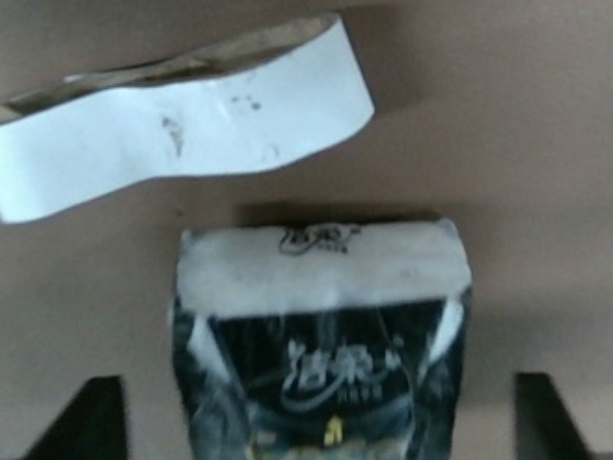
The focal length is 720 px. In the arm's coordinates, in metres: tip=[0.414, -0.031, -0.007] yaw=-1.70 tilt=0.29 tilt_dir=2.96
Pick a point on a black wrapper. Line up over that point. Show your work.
Black wrapper: at (319, 419)
Where the gripper would land: (320, 393)
Gap right in the picture: about 0.002 m
Gap up in the picture: about 0.022 m, ignoring height (the point only appears below the landing spot because of the viewpoint)
Picture right, in the arm's axes = (cos(yaw), sin(yaw)) = (cos(-1.70), sin(-1.70)) = (-0.129, -0.992)
Picture up, in the arm's axes = (-sin(yaw), cos(yaw)) = (0.992, -0.129)
Move = gap right * picture right + gap up * picture up = 0.002 * (-0.129, -0.992) + 0.022 * (0.992, -0.129) = (0.022, -0.005) m
New position = tip + move = (0.414, -0.031) + (0.022, -0.005) = (0.436, -0.036) m
Length of the move = sqrt(0.022^2 + (-0.005)^2) = 0.023 m
Already lined up (within 0.02 m)? 0.023 >= 0.02, so no
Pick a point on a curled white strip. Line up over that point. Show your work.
Curled white strip: at (170, 120)
Where the gripper would land: (320, 393)
Gap right in the picture: about -0.021 m
Gap up in the picture: about 0.075 m
Picture right, in the arm's axes = (cos(yaw), sin(yaw)) = (cos(-1.70), sin(-1.70)) = (-0.129, -0.992)
Picture up, in the arm's axes = (-sin(yaw), cos(yaw)) = (0.992, -0.129)
Move = gap right * picture right + gap up * picture up = -0.021 * (-0.129, -0.992) + 0.075 * (0.992, -0.129) = (0.077, 0.011) m
New position = tip + move = (0.414, -0.031) + (0.077, 0.011) = (0.491, -0.020) m
Length of the move = sqrt(0.077^2 + 0.011^2) = 0.078 m
Already lined up (within 0.02 m)? 0.078 >= 0.02, so no
